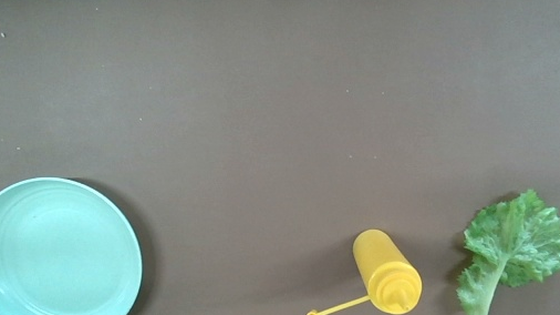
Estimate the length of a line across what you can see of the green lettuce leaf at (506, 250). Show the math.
Actual span ≈ 15.3 cm
Endpoints: (456, 291), (557, 210)
Apparent span = √((557 − 456)² + (291 − 210)²) = 129 px
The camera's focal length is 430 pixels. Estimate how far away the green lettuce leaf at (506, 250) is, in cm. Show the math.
Depth = focal length × actual span ÷ apparent span = 430 × 15.3 ÷ 129 = 51.0 cm
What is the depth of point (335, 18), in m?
0.479
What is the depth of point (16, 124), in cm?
49.4
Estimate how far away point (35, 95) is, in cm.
49.0
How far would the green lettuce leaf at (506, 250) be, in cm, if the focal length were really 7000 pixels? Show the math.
Depth = focal length × actual span ÷ apparent span = 7000 × 15.3 ÷ 129 = 830.2 cm
